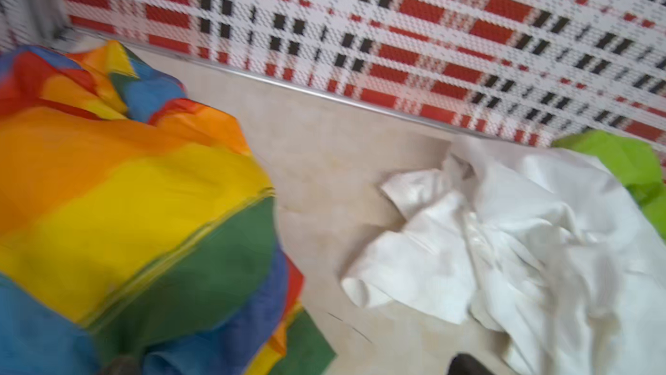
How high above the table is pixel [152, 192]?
13.6 cm

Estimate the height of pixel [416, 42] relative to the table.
8.9 cm

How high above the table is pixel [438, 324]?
0.0 cm

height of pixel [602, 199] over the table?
11.5 cm

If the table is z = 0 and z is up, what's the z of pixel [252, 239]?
11.8 cm

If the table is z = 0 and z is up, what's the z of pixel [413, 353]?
0.0 cm

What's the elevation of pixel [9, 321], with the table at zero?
10.8 cm

